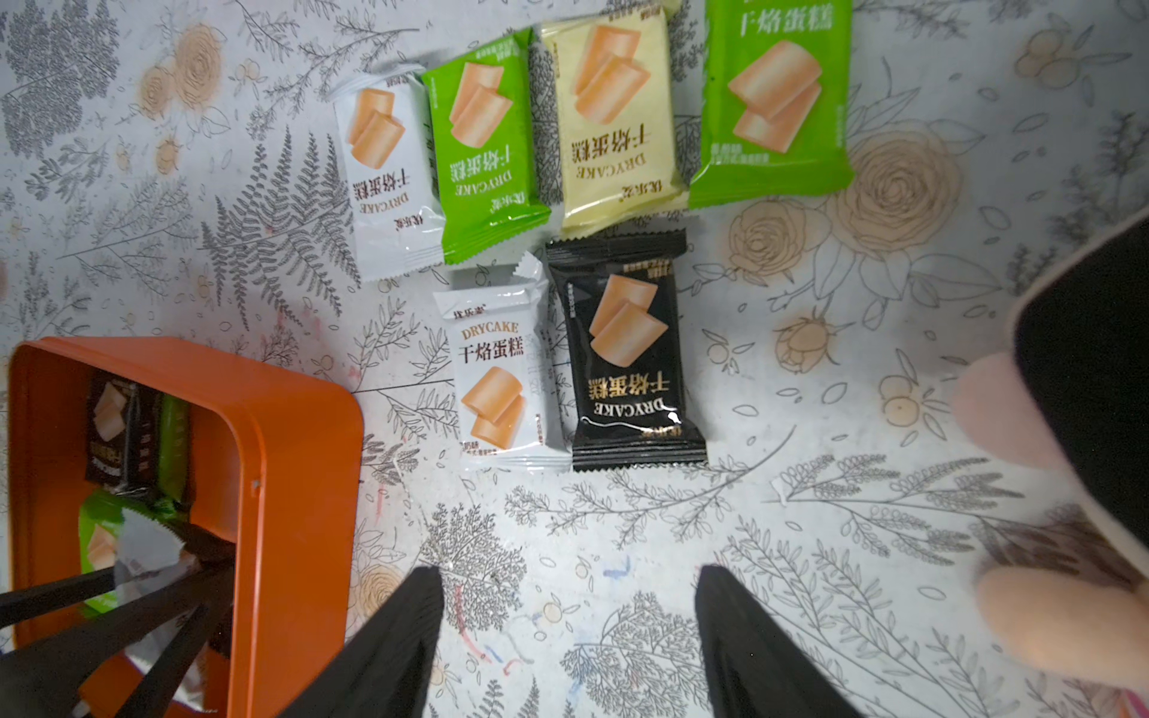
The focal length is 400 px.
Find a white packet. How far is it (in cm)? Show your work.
Location: (492, 318)
Endpoints: (455, 372), (551, 360)
Size in pixels = sqrt((551 - 455)**2 + (372 - 360)**2) = 97 px
True size ~ 4.3 cm
Distance = focal length * true size / size in pixels = 400 * 4.3 / 97 = 17.7 cm
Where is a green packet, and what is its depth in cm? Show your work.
Location: (775, 91)
Endpoints: (703, 104), (846, 103)
Size in pixels = sqrt((846 - 703)**2 + (104 - 103)**2) = 143 px
True size ~ 4.5 cm
Distance = focal length * true size / size in pixels = 400 * 4.5 / 143 = 12.6 cm
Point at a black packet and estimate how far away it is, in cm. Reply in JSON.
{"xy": [636, 427], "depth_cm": 15.6}
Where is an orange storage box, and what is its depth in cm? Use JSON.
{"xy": [277, 425], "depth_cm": 17.4}
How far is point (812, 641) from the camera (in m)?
0.15
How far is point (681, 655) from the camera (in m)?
0.17
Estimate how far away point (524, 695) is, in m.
0.20
